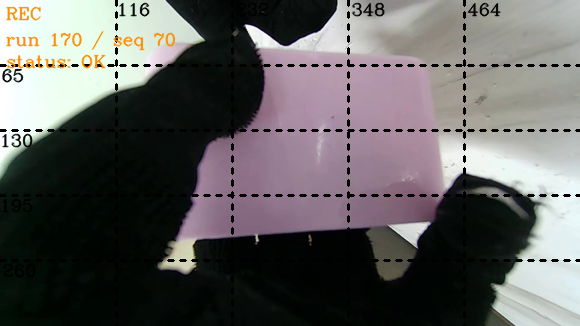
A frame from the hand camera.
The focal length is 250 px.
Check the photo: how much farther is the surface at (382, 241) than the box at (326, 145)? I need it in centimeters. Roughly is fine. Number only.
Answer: 37
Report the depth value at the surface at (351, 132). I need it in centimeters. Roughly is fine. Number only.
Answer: 10
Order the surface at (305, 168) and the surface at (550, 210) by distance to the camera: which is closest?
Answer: surface at (305, 168)
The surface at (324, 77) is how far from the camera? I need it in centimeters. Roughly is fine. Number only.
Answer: 10
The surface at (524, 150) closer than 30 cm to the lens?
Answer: Yes.
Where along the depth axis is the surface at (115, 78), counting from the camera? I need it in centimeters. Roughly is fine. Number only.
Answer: 73
